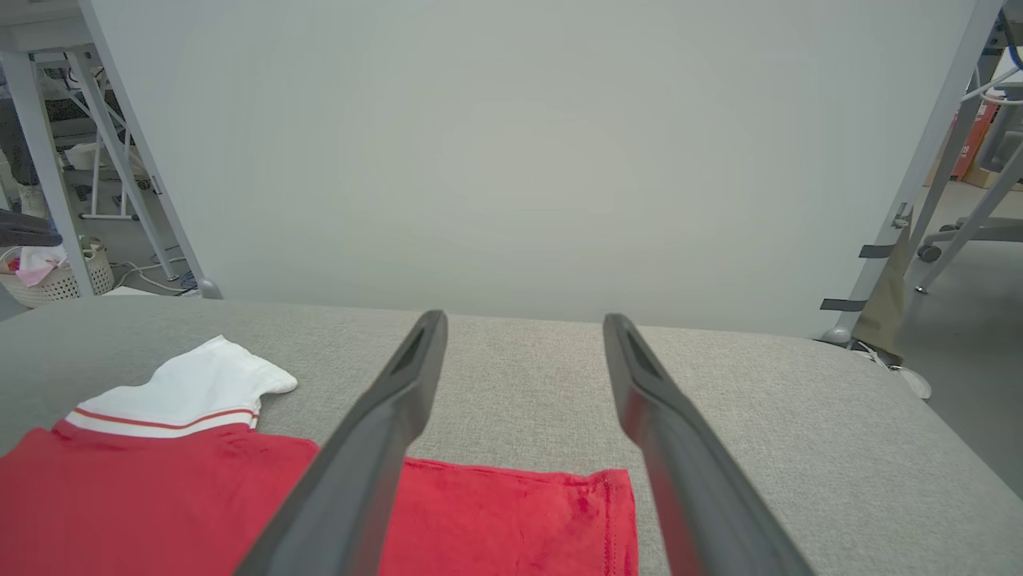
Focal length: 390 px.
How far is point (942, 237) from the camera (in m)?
1.316
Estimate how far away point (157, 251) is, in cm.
132.3
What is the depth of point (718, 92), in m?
0.488
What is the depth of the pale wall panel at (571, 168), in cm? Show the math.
Actual size ≈ 117.0 cm
Edges: (159, 168), (907, 168)
Size in the image = 907 - 159 = 748 px
Distance = focal length · actual size / size in the image = 390 · 117.0 / 748 = 61.0 cm
